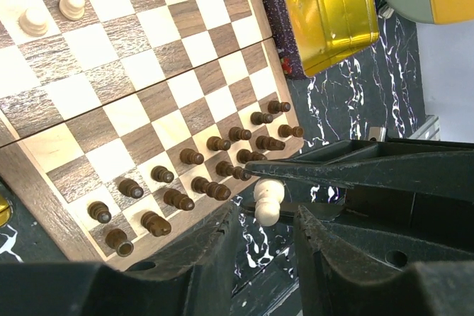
Operator: Please report the distance between the lens and the chessboard at pixel (x=73, y=144).
a: 14 centimetres
b: 24 centimetres
Robot: b: 24 centimetres
Operator: Looking at this frame, how far are the fingertips from the small cream pawn at pixel (x=31, y=20)?
a: 32 centimetres
b: 15 centimetres
c: 22 centimetres
Robot: c: 22 centimetres
Operator: Whether the chessboard at pixel (x=73, y=144) is to the gripper's right.
a: Yes
b: No
Robot: b: No
